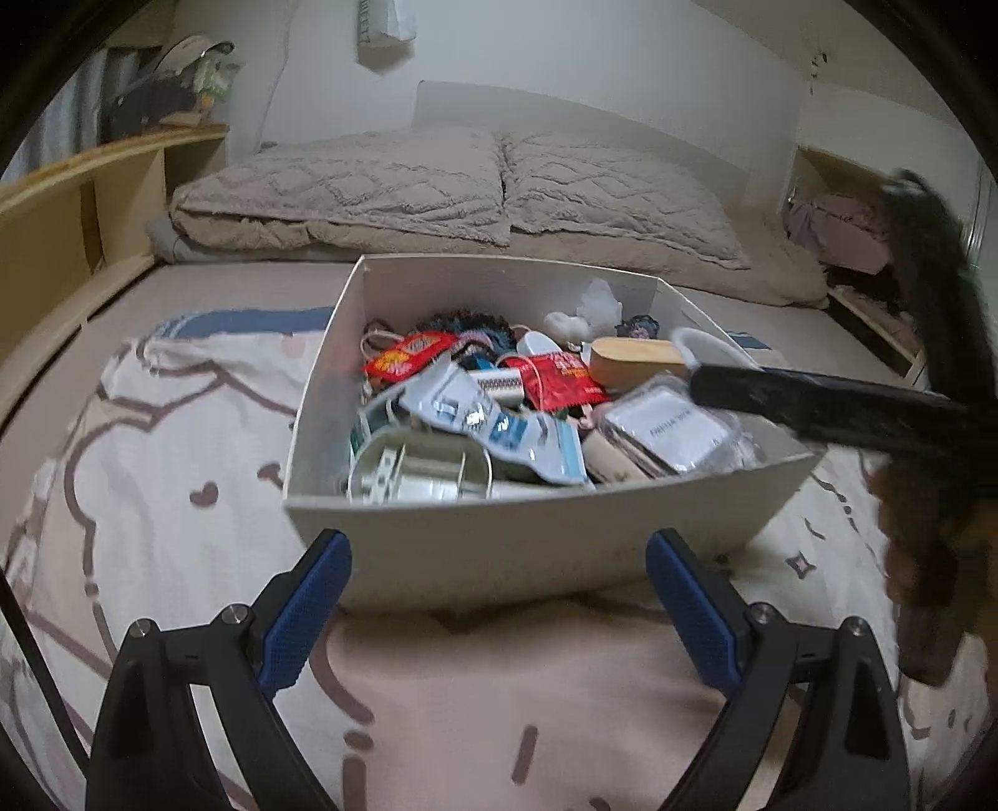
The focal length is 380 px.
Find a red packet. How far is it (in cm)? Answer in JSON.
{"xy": [397, 364], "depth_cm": 27.4}
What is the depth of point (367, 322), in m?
0.340
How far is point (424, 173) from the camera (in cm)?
63.2
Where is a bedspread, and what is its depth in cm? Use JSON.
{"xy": [577, 702], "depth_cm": 16.5}
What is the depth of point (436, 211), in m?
0.633
